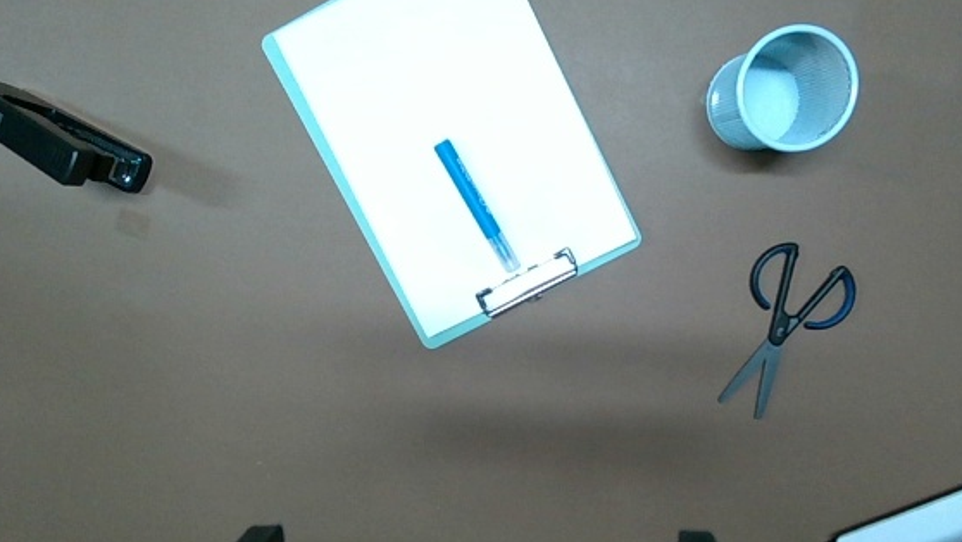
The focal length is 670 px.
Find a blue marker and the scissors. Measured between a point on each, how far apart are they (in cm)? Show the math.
Blue marker: pixel (445, 147), depth ≈ 58.0 cm
Scissors: pixel (766, 358), depth ≈ 61.3 cm
Gap across the image ≈ 34.5 cm
Depth gap = 61.3 - 58.0 = 3.3 cm
Total distance = √(gap across the image² + depth gap²) = √(34.5² + 3.3²) = 34.7 cm
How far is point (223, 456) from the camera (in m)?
0.64
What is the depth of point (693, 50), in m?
0.57
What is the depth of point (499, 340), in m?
0.61
